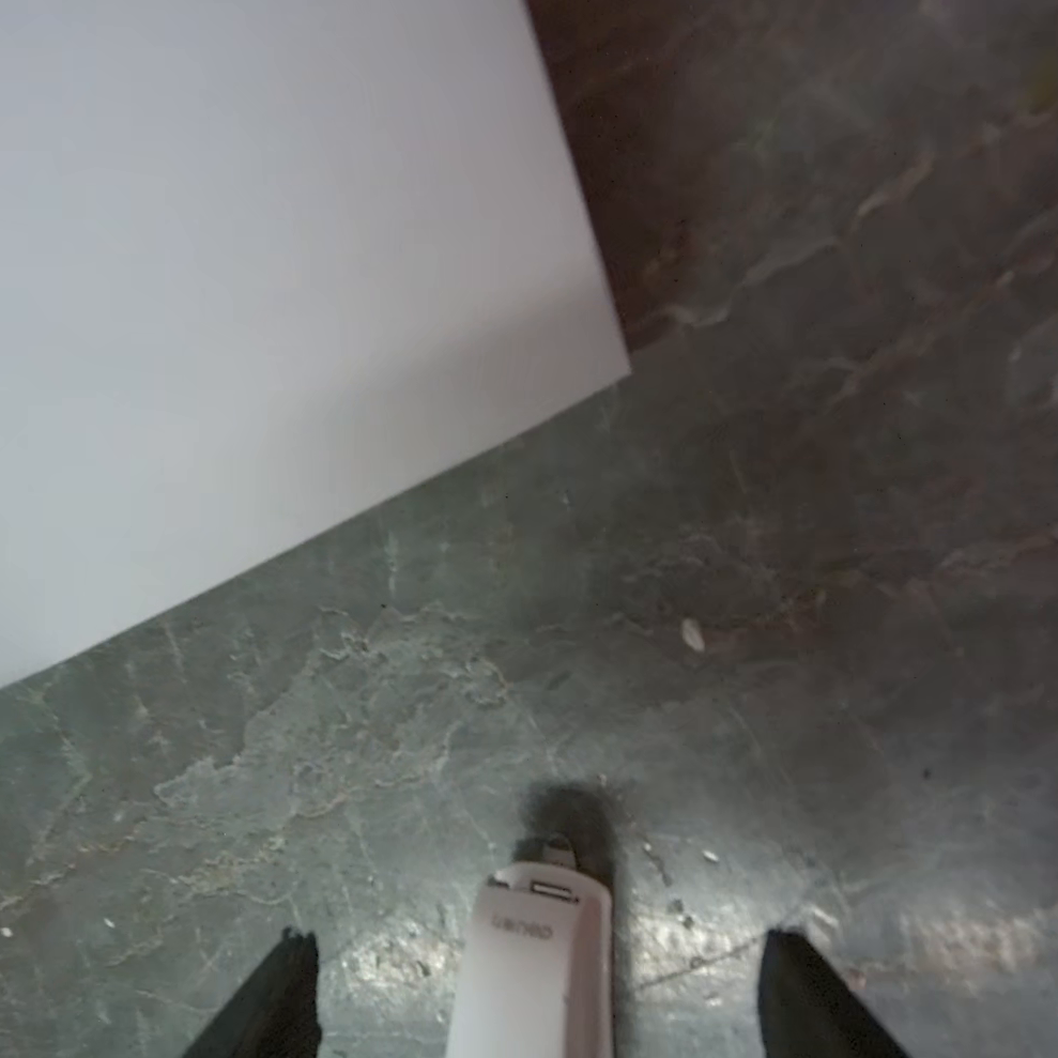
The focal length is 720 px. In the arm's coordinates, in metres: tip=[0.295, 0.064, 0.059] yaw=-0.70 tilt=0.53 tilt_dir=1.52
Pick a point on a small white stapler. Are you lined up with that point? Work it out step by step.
Small white stapler: at (530, 1044)
Spot straight below the gripper: (618, 835)
Gap right in the image ≈ -0.008 m
Gap up in the image ≈ -0.022 m
Image right, in the arm's axes = (cos(yaw), sin(yaw)) = (cos(-0.70), sin(-0.70)) = (0.765, -0.644)
Image up, in the arm's axes = (-sin(yaw), cos(yaw)) = (0.644, 0.765)
Move = gap right · image right + gap up · image up = -0.008 · (0.765, -0.644) + (-0.022) · (0.644, 0.765) = (-0.020, -0.012) m
New position = tip + move = (0.295, 0.064) + (-0.020, -0.012) = (0.275, 0.052) m
Distance to move = √((-0.020)² + (-0.012)²) = 0.023 m
Lined up (within 0.02 m)? 0.023 ≥ 0.02, so no
